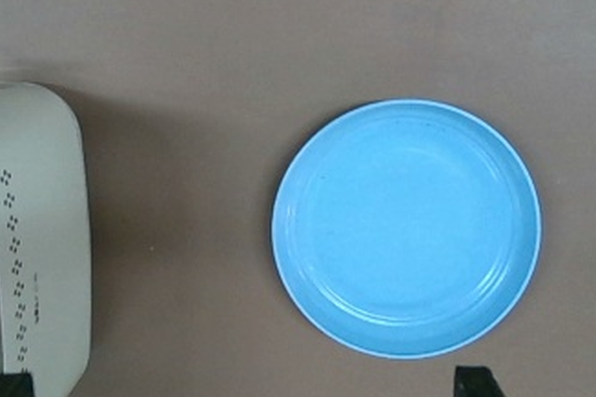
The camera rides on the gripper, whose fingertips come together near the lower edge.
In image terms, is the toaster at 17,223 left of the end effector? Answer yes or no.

Yes.

